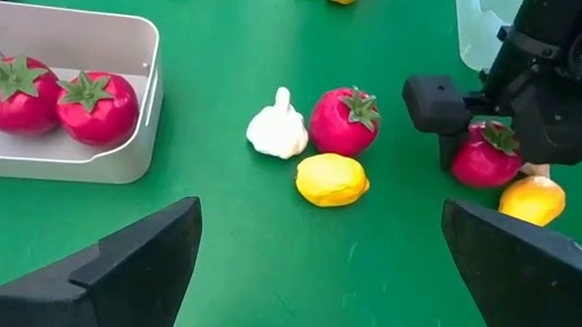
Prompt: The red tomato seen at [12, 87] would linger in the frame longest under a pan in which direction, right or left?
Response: left

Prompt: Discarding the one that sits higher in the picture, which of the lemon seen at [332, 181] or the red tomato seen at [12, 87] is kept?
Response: the lemon

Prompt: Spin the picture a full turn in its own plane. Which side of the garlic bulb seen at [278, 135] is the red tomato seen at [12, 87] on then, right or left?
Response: left

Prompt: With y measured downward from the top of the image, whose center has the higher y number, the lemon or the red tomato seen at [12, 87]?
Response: the lemon

